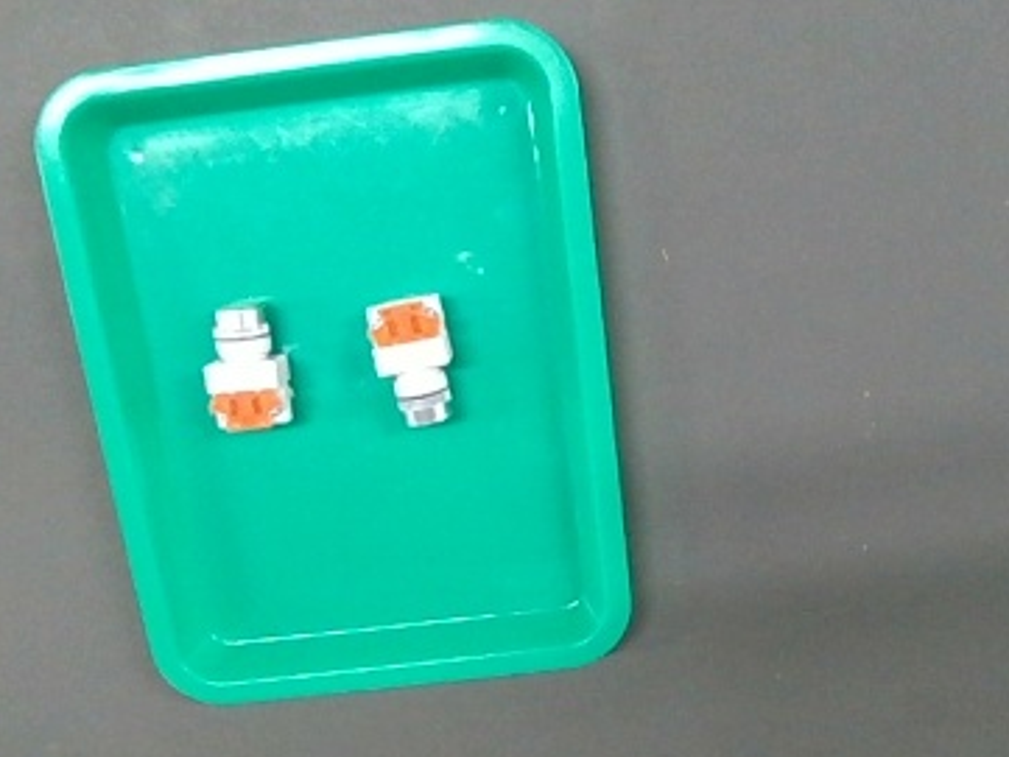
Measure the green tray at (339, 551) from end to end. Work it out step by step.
Actual span: about 33.2 cm
Edges: (299, 45), (370, 687)
Apparent span = sqrt((370 - 299)^2 + (687 - 45)^2) = 646 px
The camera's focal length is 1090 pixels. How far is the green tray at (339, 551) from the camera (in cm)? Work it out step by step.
Distance from the camera = focal length * actual span / apparent span = 1090 * 33.2 / 646 = 56.0 cm
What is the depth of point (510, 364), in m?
0.575
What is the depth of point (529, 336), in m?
0.571
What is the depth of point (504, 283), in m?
0.564
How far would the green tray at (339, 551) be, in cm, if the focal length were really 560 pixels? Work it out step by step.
Distance from the camera = focal length * actual span / apparent span = 560 * 33.2 / 646 = 28.8 cm
